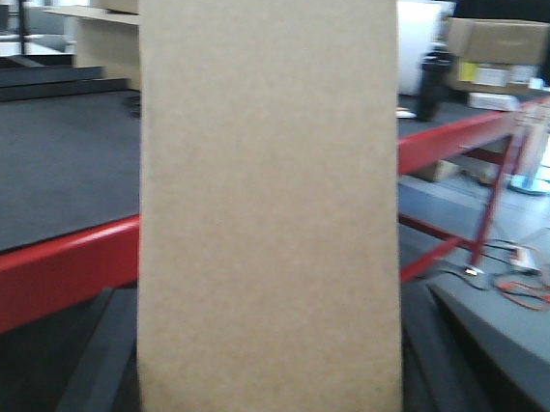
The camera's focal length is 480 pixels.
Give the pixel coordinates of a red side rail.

(42, 272)

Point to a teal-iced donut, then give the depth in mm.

Not in view.

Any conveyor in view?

Yes.

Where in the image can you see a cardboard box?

(271, 204)

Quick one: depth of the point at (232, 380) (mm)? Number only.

88

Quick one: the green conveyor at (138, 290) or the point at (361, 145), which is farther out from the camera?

Not in this picture.

